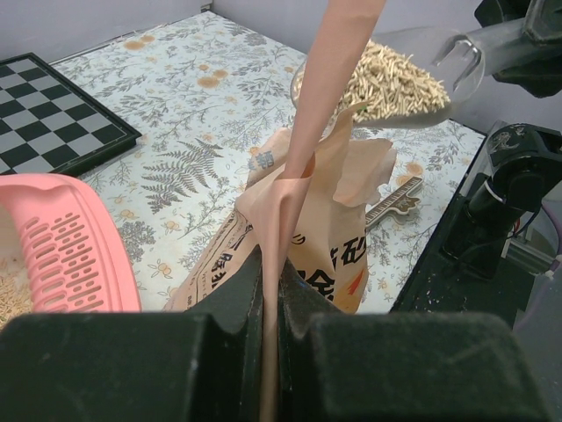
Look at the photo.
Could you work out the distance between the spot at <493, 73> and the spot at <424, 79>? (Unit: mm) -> 69 mm
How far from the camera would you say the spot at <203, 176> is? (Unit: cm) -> 48.8 cm
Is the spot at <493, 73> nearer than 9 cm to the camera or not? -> no
